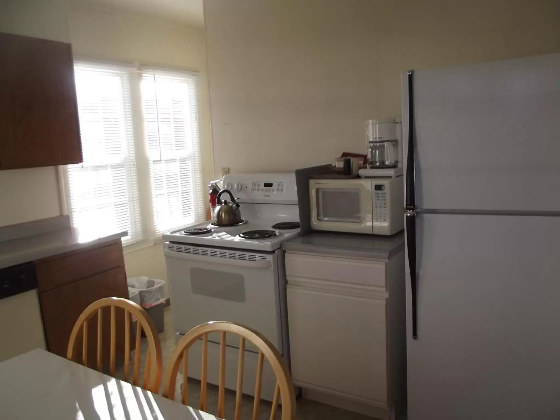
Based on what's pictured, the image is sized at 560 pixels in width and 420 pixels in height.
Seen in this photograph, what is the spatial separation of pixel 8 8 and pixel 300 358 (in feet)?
8.52

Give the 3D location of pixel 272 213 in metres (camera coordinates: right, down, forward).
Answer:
(-0.05, 0.02, 2.90)

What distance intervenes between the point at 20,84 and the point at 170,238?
1.19m

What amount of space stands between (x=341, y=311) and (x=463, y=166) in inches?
35.2

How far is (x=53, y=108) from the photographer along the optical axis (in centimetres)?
272

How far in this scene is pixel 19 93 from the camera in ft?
8.34

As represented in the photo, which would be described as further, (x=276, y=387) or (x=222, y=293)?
(x=222, y=293)

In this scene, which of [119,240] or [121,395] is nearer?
[121,395]

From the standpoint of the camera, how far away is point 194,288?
2.58 meters

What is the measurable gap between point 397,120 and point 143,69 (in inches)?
92.8

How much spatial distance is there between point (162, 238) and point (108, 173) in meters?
1.29

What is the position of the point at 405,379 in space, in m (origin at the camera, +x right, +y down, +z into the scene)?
(0.65, 0.88, 2.38)

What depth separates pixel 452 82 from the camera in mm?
1736

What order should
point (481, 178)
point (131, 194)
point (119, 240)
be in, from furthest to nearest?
1. point (131, 194)
2. point (119, 240)
3. point (481, 178)

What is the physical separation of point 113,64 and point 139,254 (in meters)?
1.56

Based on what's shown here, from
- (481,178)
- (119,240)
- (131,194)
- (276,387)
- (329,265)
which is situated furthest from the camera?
(131,194)

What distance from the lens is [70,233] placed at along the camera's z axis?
287 centimetres

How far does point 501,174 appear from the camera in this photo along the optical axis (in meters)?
1.70

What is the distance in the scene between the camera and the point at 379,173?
2236 mm

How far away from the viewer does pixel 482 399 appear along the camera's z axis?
189cm

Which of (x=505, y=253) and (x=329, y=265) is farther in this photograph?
(x=329, y=265)

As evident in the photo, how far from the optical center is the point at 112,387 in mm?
1230

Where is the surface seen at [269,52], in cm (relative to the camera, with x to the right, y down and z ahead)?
(-7, -104, 301)
